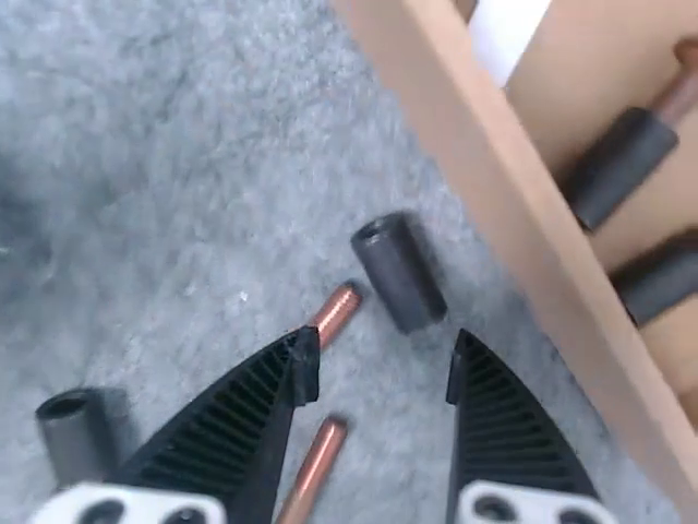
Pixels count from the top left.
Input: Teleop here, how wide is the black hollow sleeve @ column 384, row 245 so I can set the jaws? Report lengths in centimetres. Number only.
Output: 1.7
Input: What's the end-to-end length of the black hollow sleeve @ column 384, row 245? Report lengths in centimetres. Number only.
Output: 3.5
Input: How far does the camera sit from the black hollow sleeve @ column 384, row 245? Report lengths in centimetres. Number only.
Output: 14.2
